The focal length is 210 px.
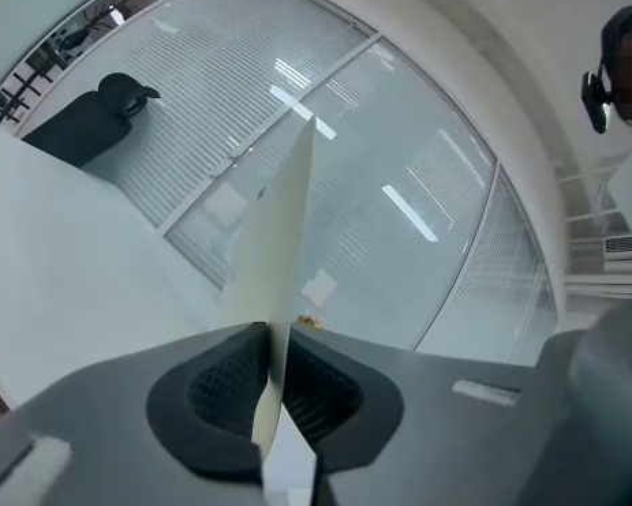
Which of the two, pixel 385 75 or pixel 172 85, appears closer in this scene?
pixel 172 85

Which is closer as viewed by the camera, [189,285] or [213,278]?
[189,285]

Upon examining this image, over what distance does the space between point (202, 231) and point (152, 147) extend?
37.3 centimetres

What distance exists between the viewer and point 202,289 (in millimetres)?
501

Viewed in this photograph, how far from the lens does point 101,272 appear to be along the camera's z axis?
206mm

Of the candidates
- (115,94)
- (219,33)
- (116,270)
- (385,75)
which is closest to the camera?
(116,270)

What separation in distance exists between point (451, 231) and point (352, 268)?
0.56 metres

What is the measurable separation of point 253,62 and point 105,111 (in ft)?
2.06

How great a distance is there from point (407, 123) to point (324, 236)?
2.299ft

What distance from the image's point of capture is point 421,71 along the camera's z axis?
902 millimetres

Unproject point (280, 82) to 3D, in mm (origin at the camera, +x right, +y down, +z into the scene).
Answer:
(-116, -694, 656)

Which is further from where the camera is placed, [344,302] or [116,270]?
[344,302]

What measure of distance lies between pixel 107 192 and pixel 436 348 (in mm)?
1422

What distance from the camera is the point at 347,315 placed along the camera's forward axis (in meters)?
0.78

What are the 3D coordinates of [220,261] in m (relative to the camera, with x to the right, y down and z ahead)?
(-0.311, 0.034, 0.628)

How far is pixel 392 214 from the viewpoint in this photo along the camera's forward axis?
826mm

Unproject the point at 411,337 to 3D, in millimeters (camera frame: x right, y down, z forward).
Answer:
(425, 375, 888)

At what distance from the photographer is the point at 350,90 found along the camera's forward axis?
0.76 m

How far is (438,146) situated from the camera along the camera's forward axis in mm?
918

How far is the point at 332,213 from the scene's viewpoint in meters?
0.74

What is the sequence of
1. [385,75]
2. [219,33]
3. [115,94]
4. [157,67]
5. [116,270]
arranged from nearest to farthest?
[116,270] → [115,94] → [157,67] → [219,33] → [385,75]

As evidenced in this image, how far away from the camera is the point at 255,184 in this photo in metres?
0.65

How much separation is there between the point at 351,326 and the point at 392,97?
104.9cm
